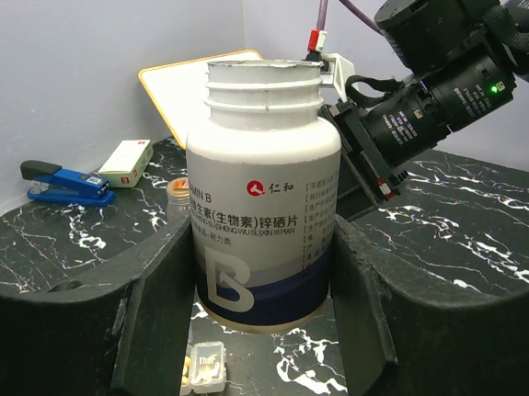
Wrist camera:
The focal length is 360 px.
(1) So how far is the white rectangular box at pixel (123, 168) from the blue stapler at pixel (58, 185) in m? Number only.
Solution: 0.101
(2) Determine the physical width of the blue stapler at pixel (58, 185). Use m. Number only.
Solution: 0.054
